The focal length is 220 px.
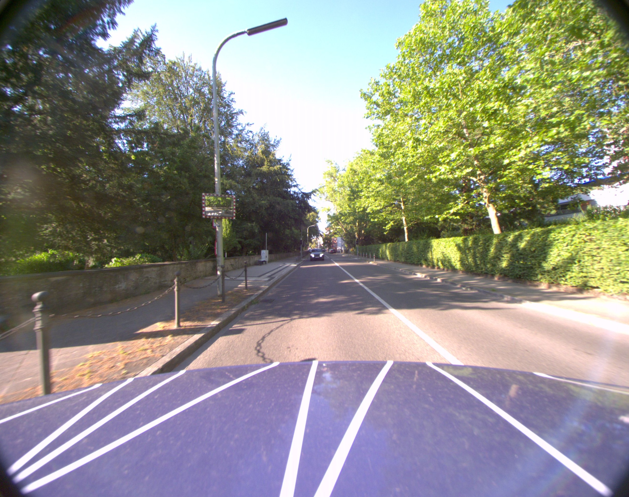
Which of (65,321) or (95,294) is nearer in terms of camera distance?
(65,321)

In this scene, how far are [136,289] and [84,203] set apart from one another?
2.79 meters

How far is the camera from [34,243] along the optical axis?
5273mm

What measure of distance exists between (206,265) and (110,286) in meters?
4.98

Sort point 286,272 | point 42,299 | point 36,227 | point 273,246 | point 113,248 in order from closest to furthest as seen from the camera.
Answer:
point 42,299 → point 36,227 → point 113,248 → point 286,272 → point 273,246

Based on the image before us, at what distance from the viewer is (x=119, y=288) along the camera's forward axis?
6190 mm

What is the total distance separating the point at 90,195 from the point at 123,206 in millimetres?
749

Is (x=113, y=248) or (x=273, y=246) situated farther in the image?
(x=273, y=246)

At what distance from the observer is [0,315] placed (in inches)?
153

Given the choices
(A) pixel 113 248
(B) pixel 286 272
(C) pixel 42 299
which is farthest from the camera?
(B) pixel 286 272

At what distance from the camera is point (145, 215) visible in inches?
322

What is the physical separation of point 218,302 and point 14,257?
502cm

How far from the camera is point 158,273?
25.2 feet

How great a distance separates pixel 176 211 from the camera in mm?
9289

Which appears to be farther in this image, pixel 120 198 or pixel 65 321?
pixel 120 198

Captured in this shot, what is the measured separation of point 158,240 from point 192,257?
5187 millimetres

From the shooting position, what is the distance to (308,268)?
762 inches

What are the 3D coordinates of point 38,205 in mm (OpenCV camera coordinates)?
(-6973, -1139, 5555)

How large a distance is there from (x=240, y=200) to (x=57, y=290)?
62.3 feet

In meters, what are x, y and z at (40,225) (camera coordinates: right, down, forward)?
(-6.29, -0.58, 5.05)

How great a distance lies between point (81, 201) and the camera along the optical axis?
20.2 ft

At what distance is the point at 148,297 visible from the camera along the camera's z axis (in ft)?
23.8

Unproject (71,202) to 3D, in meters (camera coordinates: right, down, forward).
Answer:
(-6.63, -1.33, 6.01)
